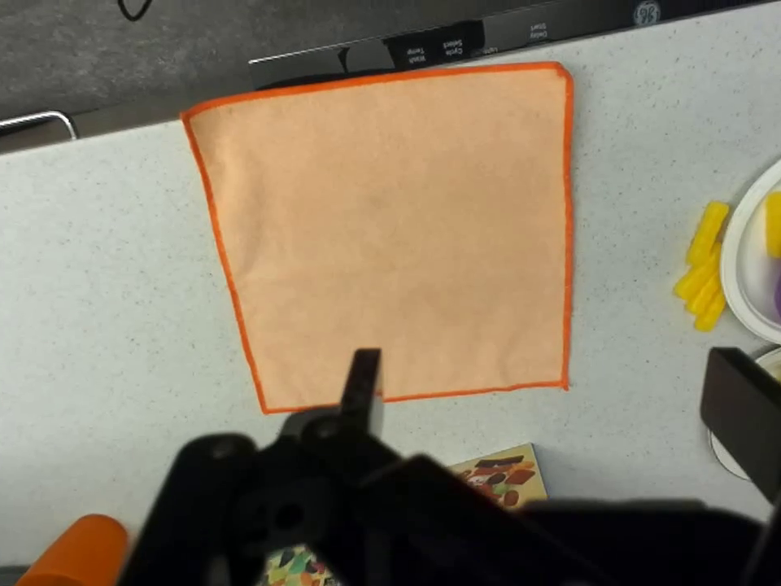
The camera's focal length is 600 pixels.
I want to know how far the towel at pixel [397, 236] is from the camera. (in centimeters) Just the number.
47.5
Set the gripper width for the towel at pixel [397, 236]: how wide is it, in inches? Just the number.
11.1
